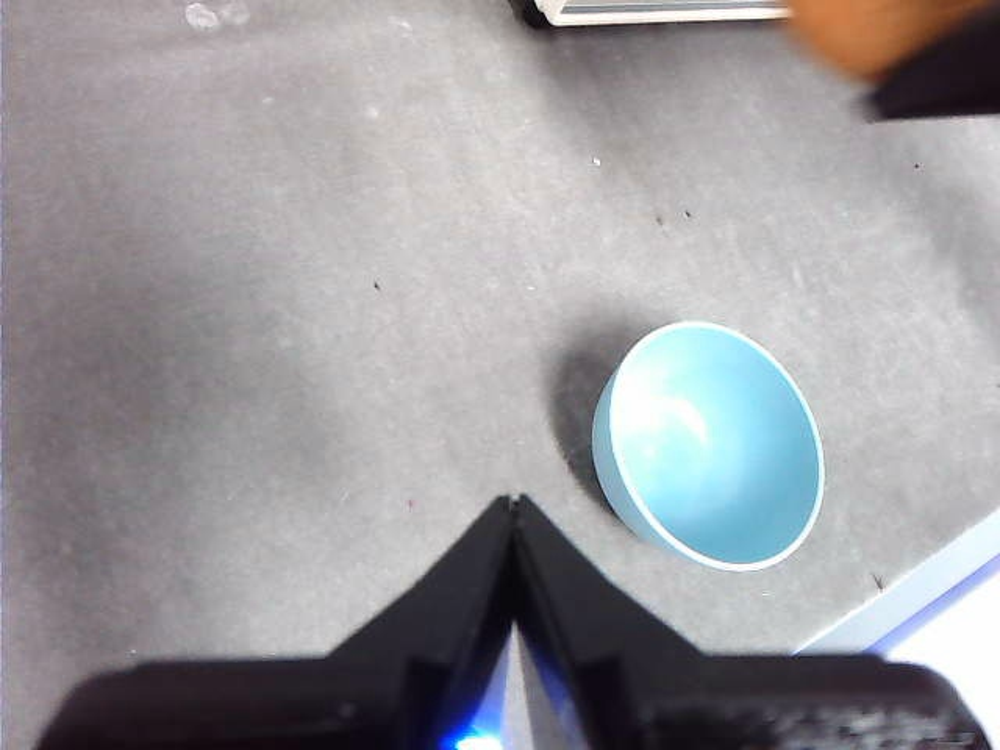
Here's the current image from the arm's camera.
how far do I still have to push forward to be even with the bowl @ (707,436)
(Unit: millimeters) 250 mm
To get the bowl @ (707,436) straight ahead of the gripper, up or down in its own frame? down
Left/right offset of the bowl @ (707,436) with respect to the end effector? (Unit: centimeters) 10.7 cm to the right
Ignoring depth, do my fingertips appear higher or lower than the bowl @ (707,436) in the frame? lower
